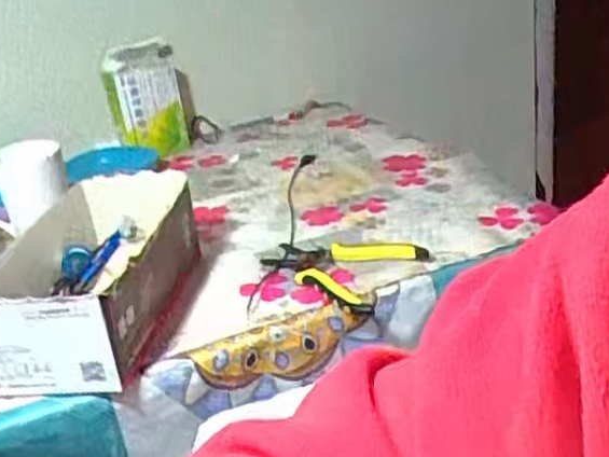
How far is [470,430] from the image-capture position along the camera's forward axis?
0.258 meters

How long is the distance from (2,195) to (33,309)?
317 mm

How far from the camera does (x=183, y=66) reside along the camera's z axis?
3.788 feet

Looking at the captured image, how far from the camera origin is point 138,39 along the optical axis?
109.0 cm

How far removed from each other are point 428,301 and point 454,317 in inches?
18.64

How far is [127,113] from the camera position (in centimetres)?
108.4

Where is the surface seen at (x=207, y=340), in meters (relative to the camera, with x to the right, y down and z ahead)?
(-0.088, 0.101, 0.710)

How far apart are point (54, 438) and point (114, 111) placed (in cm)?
55.3

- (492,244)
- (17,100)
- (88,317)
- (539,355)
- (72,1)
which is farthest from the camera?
(17,100)

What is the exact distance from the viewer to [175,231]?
847mm

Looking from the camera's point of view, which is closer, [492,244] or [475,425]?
[475,425]

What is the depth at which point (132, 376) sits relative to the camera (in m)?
0.680

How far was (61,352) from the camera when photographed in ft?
2.111

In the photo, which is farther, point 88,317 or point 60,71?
point 60,71

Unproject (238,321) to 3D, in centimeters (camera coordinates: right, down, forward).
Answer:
(-6.1, 8.7, 73.1)

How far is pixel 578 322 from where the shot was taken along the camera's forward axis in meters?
0.220

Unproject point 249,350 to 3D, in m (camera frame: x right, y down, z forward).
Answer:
(-0.050, 0.110, 0.706)

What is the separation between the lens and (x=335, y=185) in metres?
0.959

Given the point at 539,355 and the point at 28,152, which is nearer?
the point at 539,355

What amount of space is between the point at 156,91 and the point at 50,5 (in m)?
0.183

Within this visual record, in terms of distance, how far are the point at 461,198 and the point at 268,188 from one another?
0.819 feet

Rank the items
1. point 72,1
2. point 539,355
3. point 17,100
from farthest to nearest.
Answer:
point 17,100 > point 72,1 > point 539,355

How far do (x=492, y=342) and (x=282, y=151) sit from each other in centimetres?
86.4
